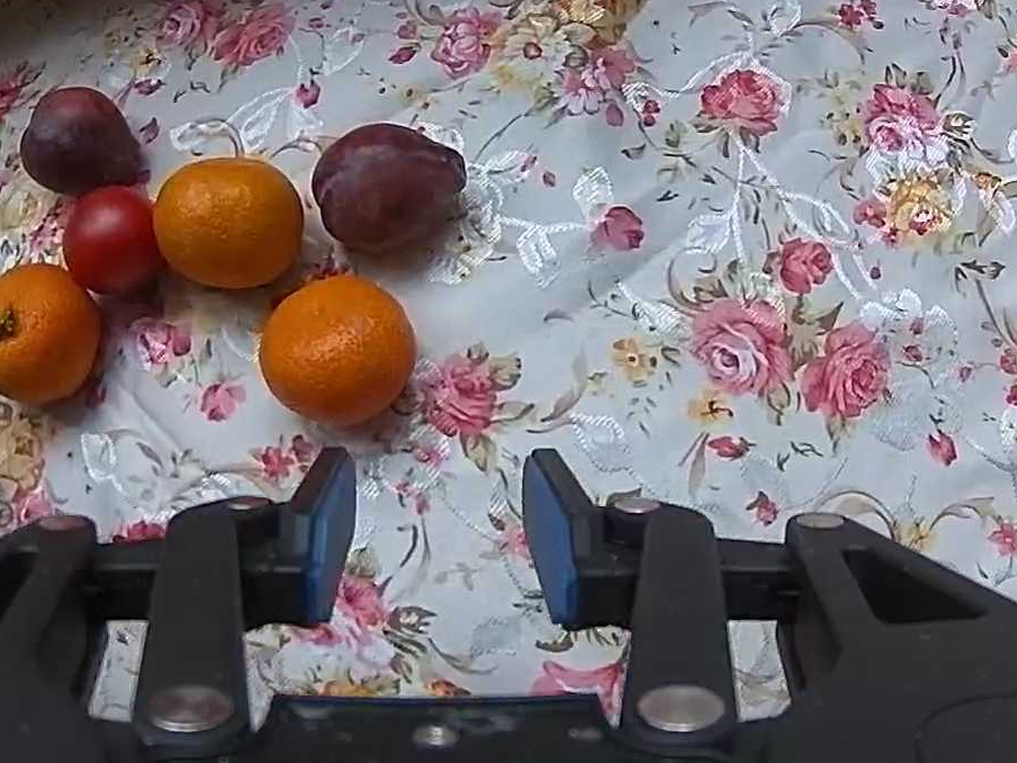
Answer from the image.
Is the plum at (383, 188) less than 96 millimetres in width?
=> Yes.
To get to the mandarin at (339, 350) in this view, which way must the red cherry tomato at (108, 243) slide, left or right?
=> Right.
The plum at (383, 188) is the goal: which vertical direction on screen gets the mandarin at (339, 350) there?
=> Up.
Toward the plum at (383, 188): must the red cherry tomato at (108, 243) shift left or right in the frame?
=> Right.
